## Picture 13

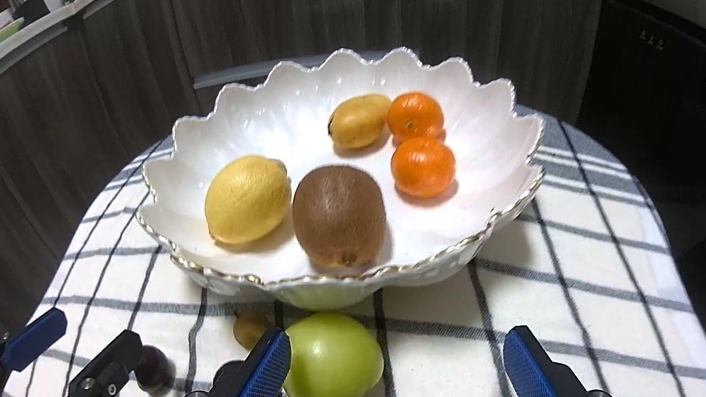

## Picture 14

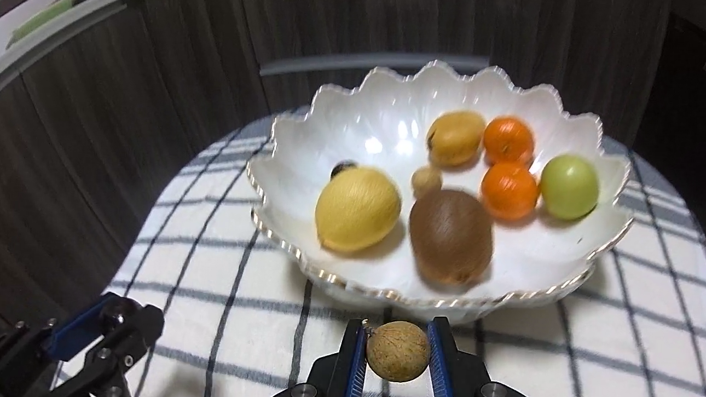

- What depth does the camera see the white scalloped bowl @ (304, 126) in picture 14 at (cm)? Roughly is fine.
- 29 cm.
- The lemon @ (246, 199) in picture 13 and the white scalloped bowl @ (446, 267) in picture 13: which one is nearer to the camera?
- The white scalloped bowl.
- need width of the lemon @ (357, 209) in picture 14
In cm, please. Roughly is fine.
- 5 cm.
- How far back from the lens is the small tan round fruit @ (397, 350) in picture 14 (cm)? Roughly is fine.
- 11 cm.
